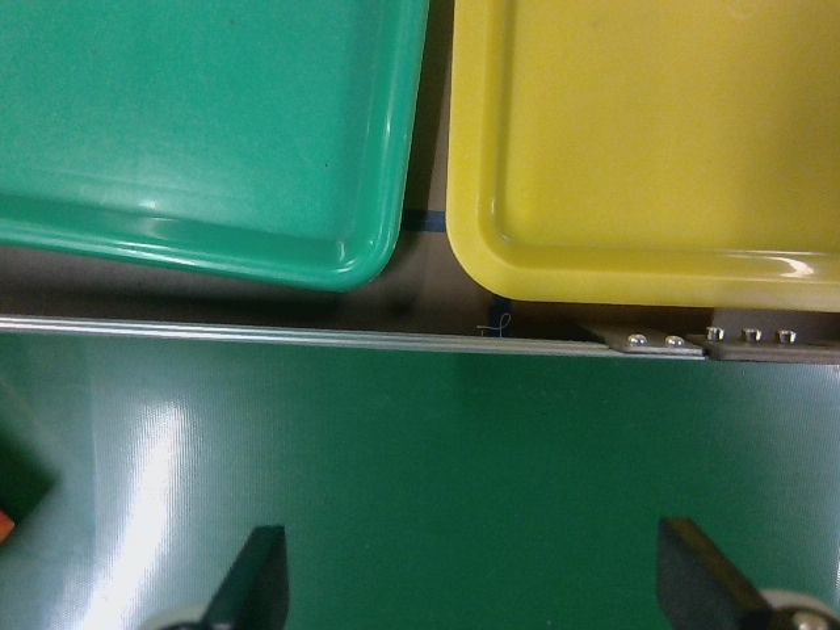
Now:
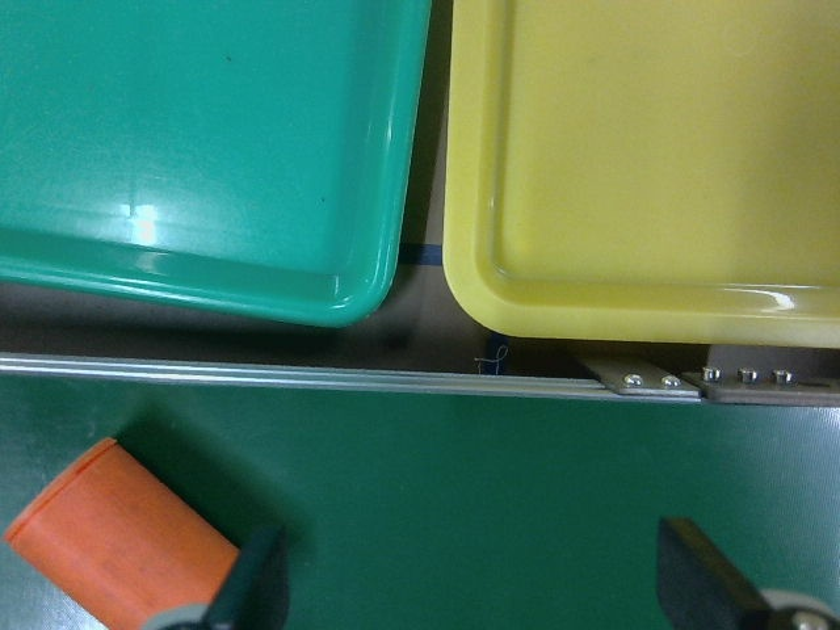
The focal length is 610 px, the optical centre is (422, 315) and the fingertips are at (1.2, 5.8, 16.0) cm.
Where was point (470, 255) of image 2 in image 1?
[473, 220]
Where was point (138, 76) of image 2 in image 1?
[140, 41]
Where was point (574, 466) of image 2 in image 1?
[577, 425]
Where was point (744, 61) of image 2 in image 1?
[748, 23]
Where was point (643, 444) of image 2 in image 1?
[647, 402]
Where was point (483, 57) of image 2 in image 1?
[486, 16]
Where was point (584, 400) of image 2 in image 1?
[588, 358]
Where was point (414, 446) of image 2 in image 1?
[416, 405]
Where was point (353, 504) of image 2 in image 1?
[353, 470]
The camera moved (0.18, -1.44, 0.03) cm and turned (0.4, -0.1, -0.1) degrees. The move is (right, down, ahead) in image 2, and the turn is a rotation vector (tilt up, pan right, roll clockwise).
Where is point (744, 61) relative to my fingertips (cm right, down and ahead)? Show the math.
Match in image 1: (748, 23)
Lens distortion: small
Without the rotation = (748, 23) rotated by (-0.4, 0.1, 0.1) degrees = (749, 29)
Shift in y = 29 − 61 = -32 px
Pixels from centre = 29 − 315 = -286 px
Depth = (focal length × move down − pixels from centre × move ahead) / shift = (610 × (-1.44) − (-286) × 0.03) / (-32) = (-878.4 − (-8.58)) / (-32) = -869.82 / (-32) = 27.2 cm
Right of the camera = (x − centre x) × depth / focal length = (744 − 422) × 27.2 / 610 = 14.4 cm
Down from the camera = (y − centre y) × depth / focal length = (61 − 315) × 27.2 / 610 = -11.3 cm
Offset = (right, down, depth) − fingertips = (14.4, -11.3, 27.2) − (1.2, 5.8, 16.0) = (13.2, -17.1, 11.2) cm
Between the fingers? no
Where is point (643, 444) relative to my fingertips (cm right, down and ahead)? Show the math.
Match in image 1: (647, 402)
Lens distortion: small
Without the rotation = (647, 402) rotated by (-0.4, 0.1, 0.1) degrees = (648, 407)
Shift in y = 407 − 444 = -37 px
Pixels from centre = 407 − 315 = 92 px
Depth = (focal length × move down − pixels from centre × move ahead) / shift = (610 × (-1.44) − 92 × 0.03) / (-37) = (-878.4 − 2.76) / (-37) = -881.16 / (-37) = 23.8 cm
Right of the camera = (x − centre x) × depth / focal length = (643 − 422) × 23.8 / 610 = 8.6 cm
Down from the camera = (y − centre y) × depth / focal length = (444 − 315) × 23.8 / 610 = 5.0 cm
Offset = (right, down, depth) − fingertips = (8.6, 5.0, 23.8) − (1.2, 5.8, 16.0) = (7.4, -0.8, 7.8) cm
Between the fingers? no
